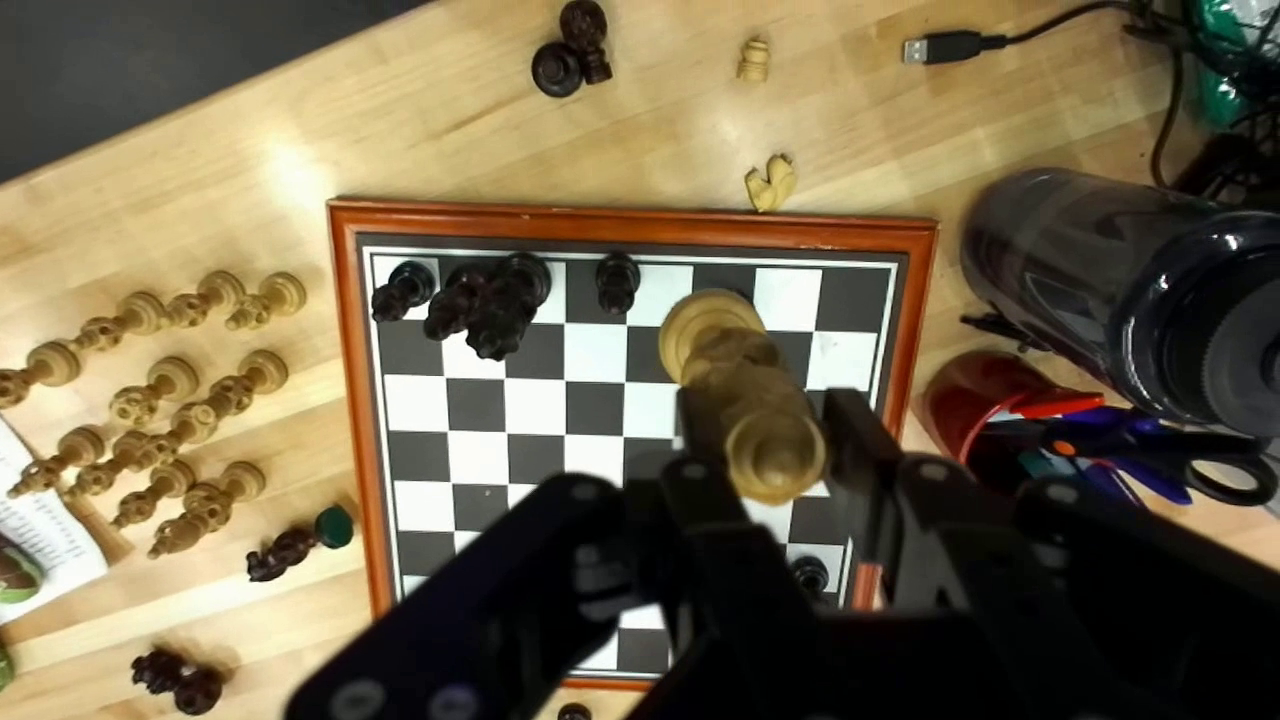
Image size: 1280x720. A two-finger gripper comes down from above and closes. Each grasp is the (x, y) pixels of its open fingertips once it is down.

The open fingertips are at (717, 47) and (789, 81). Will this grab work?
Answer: Yes

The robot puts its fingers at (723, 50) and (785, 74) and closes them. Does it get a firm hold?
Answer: Yes

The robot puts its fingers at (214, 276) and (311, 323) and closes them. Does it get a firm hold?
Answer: Yes

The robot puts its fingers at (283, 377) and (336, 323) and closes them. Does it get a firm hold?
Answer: No

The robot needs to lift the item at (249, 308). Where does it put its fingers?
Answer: [[247, 281], [273, 332]]

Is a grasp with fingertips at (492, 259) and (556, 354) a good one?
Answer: No

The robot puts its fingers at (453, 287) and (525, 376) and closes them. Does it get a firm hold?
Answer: Yes

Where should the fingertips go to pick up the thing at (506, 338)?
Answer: [[460, 303], [532, 350]]

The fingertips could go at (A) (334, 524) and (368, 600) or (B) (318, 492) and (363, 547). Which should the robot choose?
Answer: B

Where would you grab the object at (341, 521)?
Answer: [[320, 480], [357, 560]]

